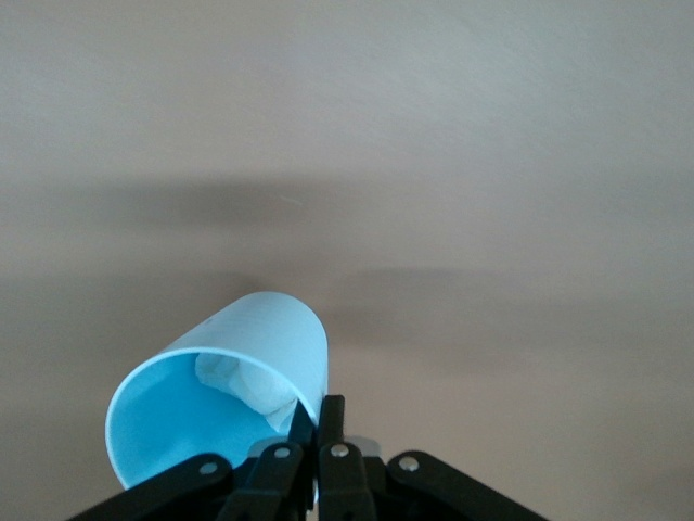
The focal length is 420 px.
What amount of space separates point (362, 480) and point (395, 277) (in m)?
0.177

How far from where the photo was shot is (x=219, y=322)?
0.561 feet

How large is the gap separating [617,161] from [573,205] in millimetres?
35

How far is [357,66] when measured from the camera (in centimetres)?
23.4

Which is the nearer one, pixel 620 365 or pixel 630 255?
pixel 630 255

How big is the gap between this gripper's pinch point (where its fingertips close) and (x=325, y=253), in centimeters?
12.1

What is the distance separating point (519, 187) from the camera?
0.832ft

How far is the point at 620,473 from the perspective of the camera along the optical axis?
1.036 ft

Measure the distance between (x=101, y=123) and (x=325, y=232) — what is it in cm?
14.6

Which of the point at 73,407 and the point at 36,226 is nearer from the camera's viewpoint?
the point at 36,226

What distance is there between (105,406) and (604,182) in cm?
36.6

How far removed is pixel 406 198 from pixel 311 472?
0.561 feet

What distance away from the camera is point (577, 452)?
0.310 metres

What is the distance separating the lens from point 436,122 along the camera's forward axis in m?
0.243

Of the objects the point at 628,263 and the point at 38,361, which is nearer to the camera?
the point at 628,263

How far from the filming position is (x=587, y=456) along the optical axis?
0.311m

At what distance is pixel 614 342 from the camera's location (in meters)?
0.284

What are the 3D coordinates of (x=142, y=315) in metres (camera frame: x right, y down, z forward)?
(-0.138, 0.035, 0.278)

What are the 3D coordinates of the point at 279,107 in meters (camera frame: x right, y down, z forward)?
(-0.040, -0.089, 0.241)

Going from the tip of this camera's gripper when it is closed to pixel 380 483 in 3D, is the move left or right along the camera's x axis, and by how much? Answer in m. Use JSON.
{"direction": "right", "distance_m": 0.019}

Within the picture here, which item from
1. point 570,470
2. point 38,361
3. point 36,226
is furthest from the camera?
point 570,470

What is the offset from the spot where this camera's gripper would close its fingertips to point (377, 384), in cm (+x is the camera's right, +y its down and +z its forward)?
(3.1, 2.6, 12.9)

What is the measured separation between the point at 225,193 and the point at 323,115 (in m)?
0.076

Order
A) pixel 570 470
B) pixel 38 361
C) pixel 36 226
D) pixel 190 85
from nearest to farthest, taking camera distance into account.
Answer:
pixel 190 85
pixel 36 226
pixel 38 361
pixel 570 470

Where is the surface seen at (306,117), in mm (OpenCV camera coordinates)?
(-25, -83, 242)

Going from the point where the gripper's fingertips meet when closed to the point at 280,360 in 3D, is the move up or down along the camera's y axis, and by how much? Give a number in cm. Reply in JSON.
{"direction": "up", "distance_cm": 2.5}

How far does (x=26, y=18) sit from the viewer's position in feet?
0.748
